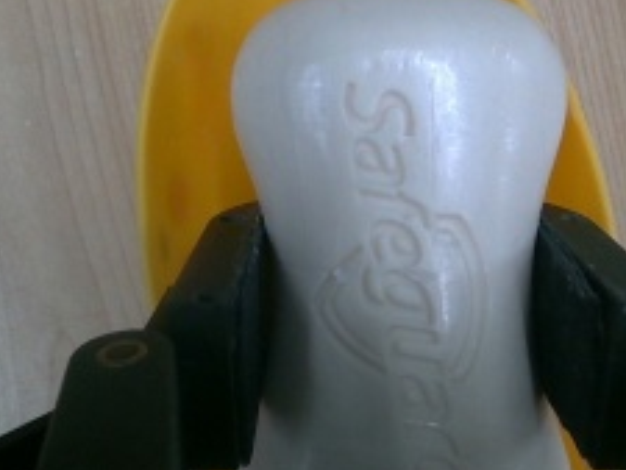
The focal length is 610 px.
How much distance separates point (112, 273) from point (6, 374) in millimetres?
36

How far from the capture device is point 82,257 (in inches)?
6.06

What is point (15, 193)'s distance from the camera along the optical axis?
15.4cm

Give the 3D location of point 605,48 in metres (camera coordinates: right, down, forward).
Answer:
(0.076, -0.049, 0.152)

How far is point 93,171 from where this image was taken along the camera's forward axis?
0.15m

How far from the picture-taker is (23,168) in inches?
6.04

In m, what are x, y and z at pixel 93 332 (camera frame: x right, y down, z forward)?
(-0.055, 0.024, 0.155)

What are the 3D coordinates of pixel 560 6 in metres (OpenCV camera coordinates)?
(0.065, -0.059, 0.152)

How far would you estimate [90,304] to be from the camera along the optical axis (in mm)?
154

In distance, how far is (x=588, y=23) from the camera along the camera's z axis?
0.499 feet

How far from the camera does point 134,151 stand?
15.4cm

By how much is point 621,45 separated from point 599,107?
0.02 m

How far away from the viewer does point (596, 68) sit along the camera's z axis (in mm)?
152

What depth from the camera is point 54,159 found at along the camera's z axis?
0.15 m
